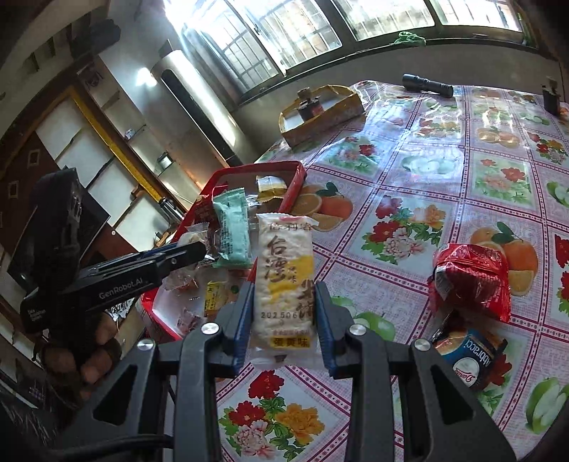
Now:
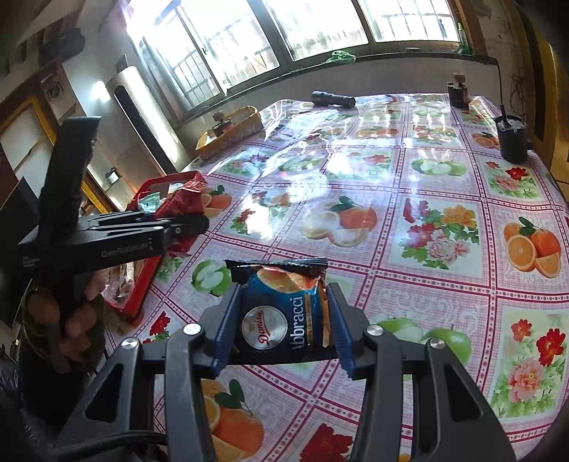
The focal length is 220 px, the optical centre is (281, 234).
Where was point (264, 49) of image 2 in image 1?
[323, 28]
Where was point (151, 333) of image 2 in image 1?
[252, 394]
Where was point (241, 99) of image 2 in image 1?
[302, 81]
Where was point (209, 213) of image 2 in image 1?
[324, 223]
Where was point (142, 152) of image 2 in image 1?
[197, 136]
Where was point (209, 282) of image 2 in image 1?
hidden
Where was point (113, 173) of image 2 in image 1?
[165, 158]
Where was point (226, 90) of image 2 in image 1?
[285, 70]
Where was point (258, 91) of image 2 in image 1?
[320, 72]
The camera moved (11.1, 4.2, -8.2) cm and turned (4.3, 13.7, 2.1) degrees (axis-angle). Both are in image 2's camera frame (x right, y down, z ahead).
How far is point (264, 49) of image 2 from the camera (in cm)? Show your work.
In image 1: (323, 28)
Lens distortion: too large to triangulate
Depth ~ 119.0 cm
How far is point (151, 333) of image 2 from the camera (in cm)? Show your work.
In image 1: (252, 394)
Lens distortion: too large to triangulate
Depth ~ 23.2 cm
